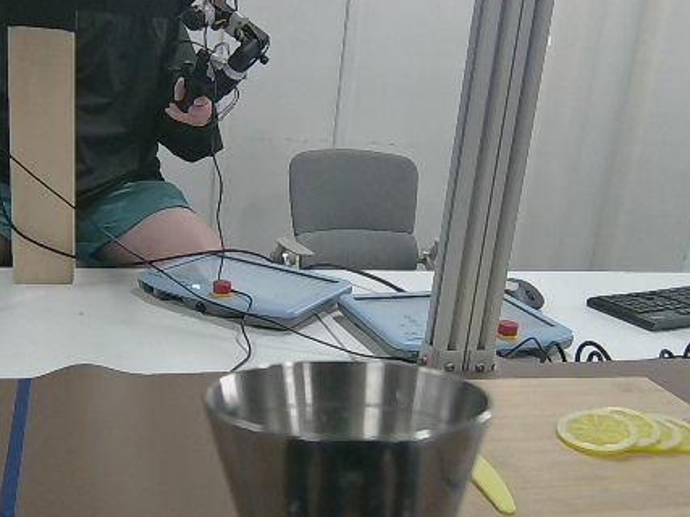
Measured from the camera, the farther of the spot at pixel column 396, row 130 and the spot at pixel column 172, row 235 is the spot at pixel column 396, row 130.
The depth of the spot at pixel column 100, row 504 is 0.5 meters.
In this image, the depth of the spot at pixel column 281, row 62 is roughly 2.5 meters.
